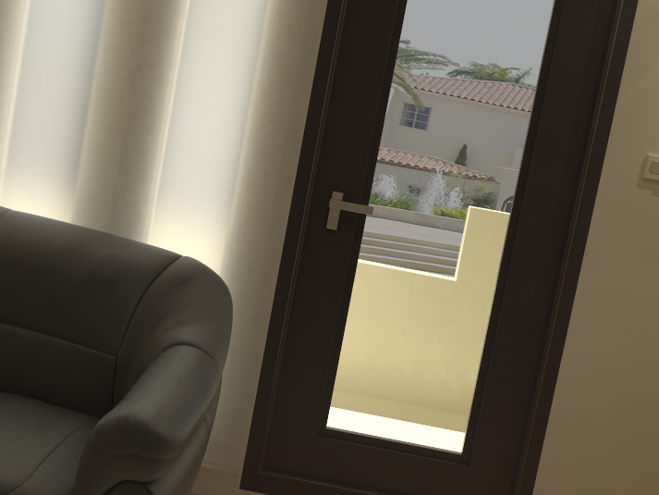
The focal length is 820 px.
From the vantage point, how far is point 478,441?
2.90 meters

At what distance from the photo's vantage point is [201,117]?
276cm

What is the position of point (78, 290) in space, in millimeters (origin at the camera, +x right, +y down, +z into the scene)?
(-744, 125, 2455)

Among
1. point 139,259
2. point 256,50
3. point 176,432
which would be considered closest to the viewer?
point 176,432

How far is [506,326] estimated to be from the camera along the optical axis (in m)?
2.84

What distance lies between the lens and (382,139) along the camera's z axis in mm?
2811

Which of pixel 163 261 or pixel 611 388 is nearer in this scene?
pixel 163 261

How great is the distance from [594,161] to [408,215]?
65cm

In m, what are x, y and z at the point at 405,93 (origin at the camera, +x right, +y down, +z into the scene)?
(0.26, -0.53, 2.79)

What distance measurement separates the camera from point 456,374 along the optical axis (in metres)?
2.91

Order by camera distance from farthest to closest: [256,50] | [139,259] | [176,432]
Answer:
[256,50], [139,259], [176,432]

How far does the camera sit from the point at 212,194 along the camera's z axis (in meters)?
2.80

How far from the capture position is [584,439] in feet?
9.35

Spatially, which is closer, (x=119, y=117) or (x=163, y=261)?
(x=163, y=261)

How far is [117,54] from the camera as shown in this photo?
2.75m

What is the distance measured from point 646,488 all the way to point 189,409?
5.67 feet

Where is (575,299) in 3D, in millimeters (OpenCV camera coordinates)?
(839, 176, 2789)

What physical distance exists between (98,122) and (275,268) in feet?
2.56

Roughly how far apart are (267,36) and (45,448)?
1449 mm

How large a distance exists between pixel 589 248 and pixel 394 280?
67 centimetres

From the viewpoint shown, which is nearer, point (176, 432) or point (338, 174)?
point (176, 432)

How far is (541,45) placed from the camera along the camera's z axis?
2740mm

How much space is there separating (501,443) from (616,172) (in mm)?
1018
